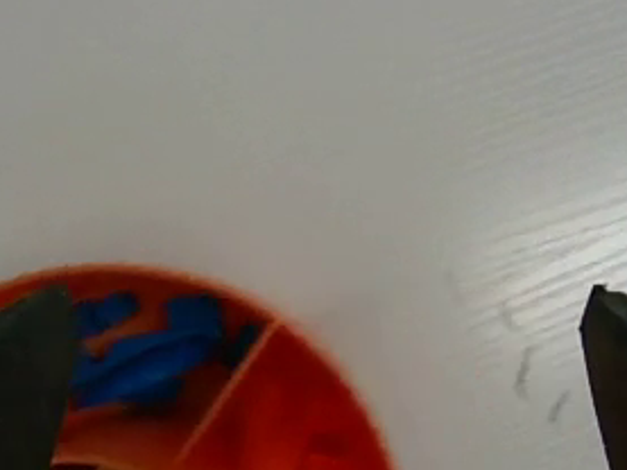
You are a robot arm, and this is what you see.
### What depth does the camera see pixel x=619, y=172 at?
Seen from the camera, pixel x=619, y=172 lies at a depth of 0.312 m.

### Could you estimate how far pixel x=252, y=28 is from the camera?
The estimated depth of pixel x=252, y=28 from the camera is 0.321 m.

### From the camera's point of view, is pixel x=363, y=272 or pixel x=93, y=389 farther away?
Of the pair pixel x=93, y=389 and pixel x=363, y=272, the one farther out is pixel x=363, y=272.

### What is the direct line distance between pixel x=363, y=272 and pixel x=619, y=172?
The actual distance between pixel x=363, y=272 and pixel x=619, y=172 is close to 0.099 m.

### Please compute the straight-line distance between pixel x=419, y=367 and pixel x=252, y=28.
A string stretched from pixel x=419, y=367 to pixel x=252, y=28 would measure 0.135 m.

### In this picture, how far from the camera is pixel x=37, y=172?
The camera is separated from pixel x=37, y=172 by 0.321 m.

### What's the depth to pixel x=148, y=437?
The camera's distance to pixel x=148, y=437 comes out to 0.238 m.

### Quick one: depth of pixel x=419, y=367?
From where the picture was taken, pixel x=419, y=367 is about 0.310 m away.

